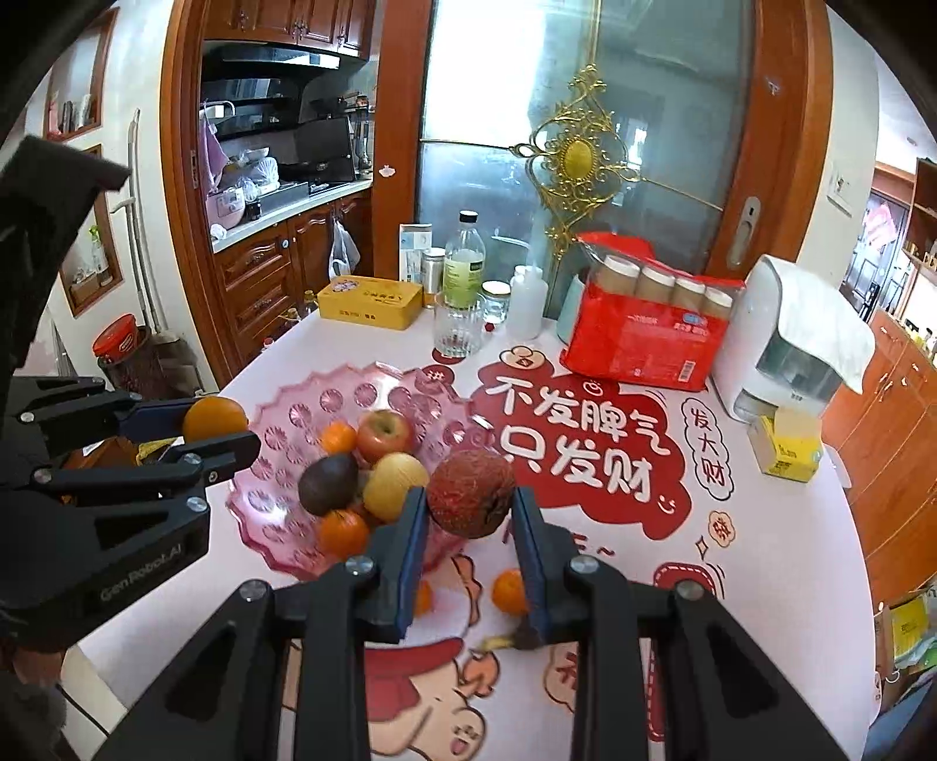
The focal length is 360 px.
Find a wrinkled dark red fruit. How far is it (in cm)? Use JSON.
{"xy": [470, 493], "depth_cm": 11.2}
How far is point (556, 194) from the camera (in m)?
0.571
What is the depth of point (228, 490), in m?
0.346
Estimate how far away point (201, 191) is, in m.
0.748
